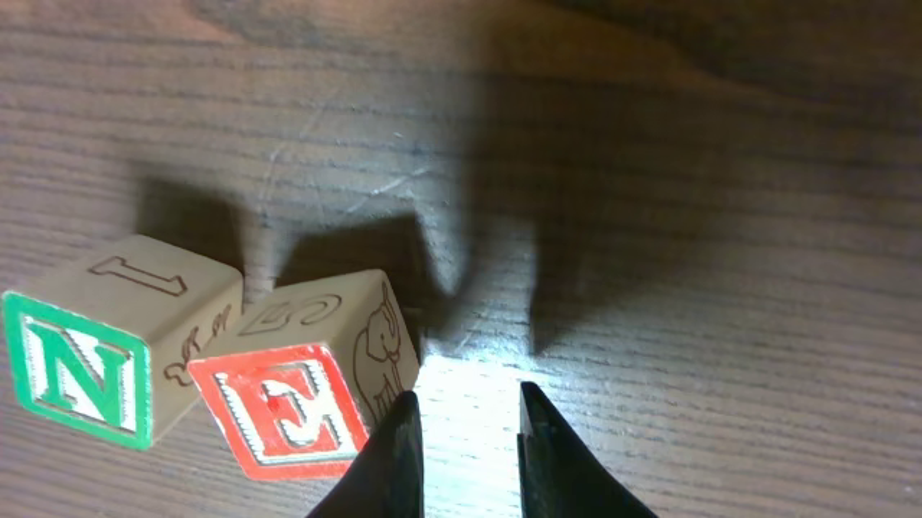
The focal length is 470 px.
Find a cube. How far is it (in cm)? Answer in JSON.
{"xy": [113, 321], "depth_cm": 8.5}
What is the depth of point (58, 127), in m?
0.104
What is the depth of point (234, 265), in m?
0.111
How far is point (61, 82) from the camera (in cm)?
10.0
